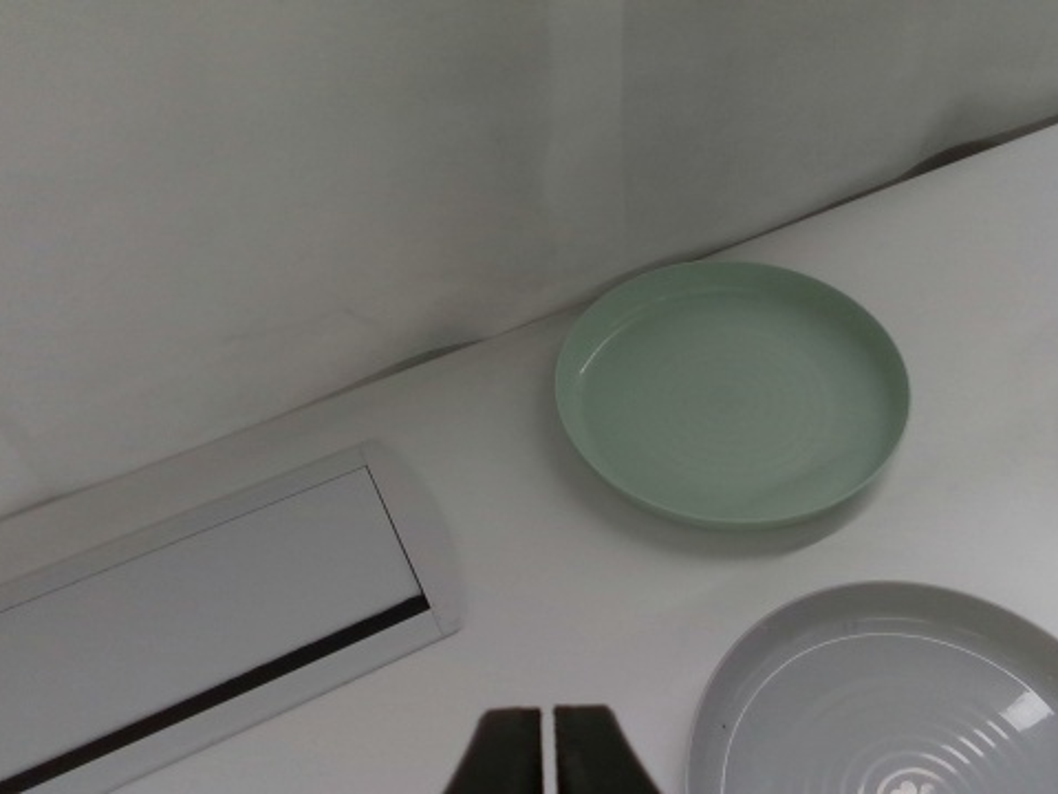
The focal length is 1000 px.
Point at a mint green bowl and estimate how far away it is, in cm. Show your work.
Pixel: (732, 398)
Edges: (555, 385), (909, 405)
Apparent size = √((909 - 555)² + (405 - 385)²) = 355 px
Real size ≈ 19.0 cm
Depth = focal length · real size / apparent size = 1000 · 19.0 / 355 = 53.5 cm
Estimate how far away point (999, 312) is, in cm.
56.0
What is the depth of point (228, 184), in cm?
42.0
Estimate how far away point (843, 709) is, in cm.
43.3
